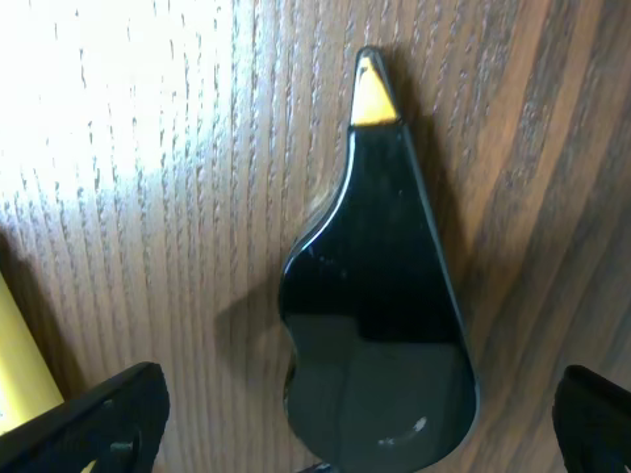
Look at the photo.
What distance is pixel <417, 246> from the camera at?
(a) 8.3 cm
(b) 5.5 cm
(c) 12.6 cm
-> (a) 8.3 cm
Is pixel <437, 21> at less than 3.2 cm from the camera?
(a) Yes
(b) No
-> (b) No
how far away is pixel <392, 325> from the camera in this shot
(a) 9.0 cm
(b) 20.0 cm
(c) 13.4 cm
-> (a) 9.0 cm
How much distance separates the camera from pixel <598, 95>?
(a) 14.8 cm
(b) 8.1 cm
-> (b) 8.1 cm
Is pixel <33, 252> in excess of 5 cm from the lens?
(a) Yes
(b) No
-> (a) Yes
